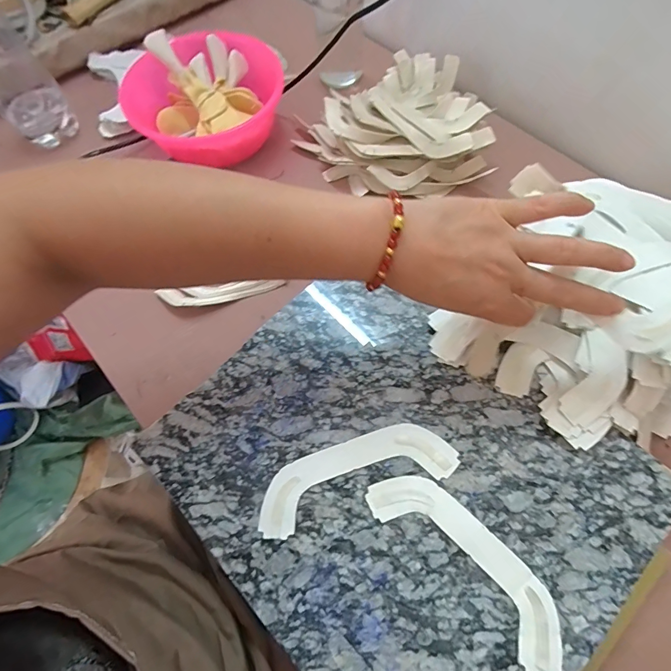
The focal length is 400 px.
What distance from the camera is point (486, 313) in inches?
10.49

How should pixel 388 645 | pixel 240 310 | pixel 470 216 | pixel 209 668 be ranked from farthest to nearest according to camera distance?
pixel 240 310 > pixel 209 668 > pixel 388 645 > pixel 470 216

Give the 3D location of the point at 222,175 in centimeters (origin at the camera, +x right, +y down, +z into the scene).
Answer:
(-6.8, -9.6, 23.7)

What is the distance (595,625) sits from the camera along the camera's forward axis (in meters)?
0.28

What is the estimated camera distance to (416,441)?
33.3cm

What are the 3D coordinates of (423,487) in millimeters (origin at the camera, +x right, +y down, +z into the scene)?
(71, 123, 319)

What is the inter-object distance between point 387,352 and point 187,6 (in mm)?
669

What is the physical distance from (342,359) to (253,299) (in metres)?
0.14

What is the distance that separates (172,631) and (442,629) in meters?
0.22

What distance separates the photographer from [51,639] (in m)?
0.23

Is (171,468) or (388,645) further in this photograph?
(171,468)

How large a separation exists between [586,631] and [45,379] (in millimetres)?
1087

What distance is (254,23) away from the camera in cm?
73.4

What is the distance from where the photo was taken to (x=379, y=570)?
0.30 m

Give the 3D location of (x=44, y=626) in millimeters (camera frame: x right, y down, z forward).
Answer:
(-170, 170, 231)

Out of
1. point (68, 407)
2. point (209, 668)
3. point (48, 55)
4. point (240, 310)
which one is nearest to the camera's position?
point (209, 668)

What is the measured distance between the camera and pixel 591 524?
0.30m

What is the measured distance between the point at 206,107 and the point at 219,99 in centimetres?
1.9

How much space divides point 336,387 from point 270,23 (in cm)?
75.5

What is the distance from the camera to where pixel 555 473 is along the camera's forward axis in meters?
0.32

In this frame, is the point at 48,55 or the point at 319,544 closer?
the point at 319,544

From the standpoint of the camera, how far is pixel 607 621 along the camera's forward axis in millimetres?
280

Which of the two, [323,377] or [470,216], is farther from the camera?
[323,377]
